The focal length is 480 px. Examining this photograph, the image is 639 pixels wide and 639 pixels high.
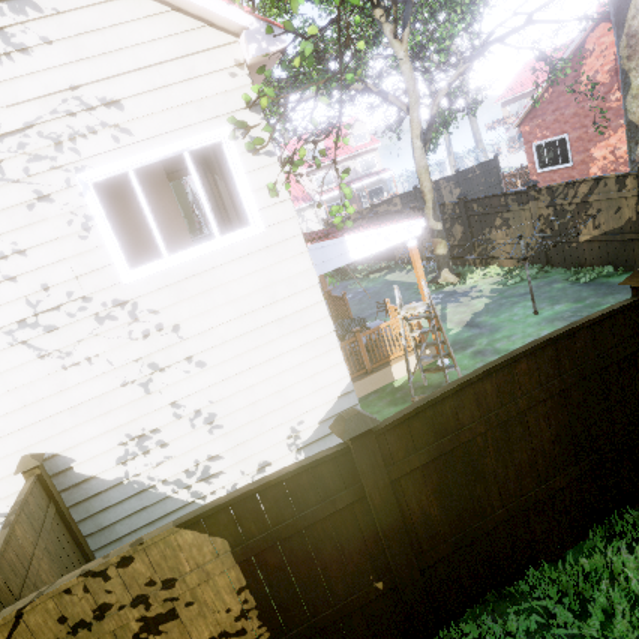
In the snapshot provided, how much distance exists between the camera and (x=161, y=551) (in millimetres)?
3537

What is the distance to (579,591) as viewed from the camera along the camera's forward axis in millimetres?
4703

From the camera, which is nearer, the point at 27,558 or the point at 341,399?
the point at 27,558

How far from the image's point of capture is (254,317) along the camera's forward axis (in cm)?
674

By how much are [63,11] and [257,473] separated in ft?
20.8

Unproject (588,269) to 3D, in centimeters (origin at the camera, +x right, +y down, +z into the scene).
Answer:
(704, -127, 1336)

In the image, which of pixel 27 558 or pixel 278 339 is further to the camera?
pixel 278 339

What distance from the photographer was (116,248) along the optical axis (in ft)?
19.6

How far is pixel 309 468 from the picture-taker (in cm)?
394

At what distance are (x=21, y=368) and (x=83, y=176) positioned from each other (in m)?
2.48

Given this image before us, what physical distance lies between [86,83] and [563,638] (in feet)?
25.0

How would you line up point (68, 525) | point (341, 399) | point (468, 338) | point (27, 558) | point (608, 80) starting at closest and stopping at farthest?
point (27, 558)
point (68, 525)
point (341, 399)
point (468, 338)
point (608, 80)

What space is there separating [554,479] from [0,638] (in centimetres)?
505

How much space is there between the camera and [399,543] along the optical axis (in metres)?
4.28

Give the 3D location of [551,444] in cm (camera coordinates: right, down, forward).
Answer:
(228, 126, 489)

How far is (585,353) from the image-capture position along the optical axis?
4.89 metres

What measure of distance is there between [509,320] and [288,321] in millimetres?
6995

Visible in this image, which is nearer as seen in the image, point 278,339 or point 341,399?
point 278,339

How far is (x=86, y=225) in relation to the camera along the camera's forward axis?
5796 millimetres

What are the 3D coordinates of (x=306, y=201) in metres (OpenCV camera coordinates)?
(-1.47, -11.48, 48.38)

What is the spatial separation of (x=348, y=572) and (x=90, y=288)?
446 centimetres

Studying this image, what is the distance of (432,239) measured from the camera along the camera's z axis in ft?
53.7

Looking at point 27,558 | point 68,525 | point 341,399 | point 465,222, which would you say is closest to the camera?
point 27,558
